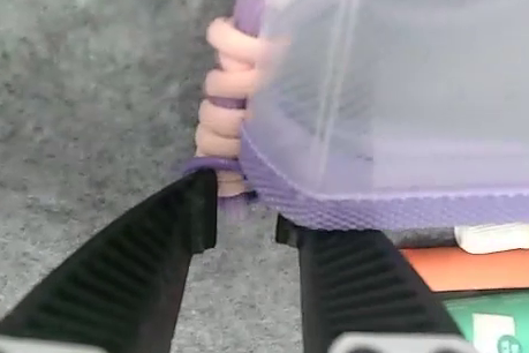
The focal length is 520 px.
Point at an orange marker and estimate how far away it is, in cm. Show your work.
Position in the image: (447, 268)
Opposite edges: (507, 250), (509, 287)
Span in the image = sqrt((509 - 507)^2 + (287 - 250)^2) = 37 px
Actual span: about 1.1 cm
Depth = focal length * actual span / span in the image = 520 * 1.1 / 37 = 15.5 cm
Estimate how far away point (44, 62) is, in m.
0.121
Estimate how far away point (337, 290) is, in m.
0.091
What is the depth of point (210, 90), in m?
0.119
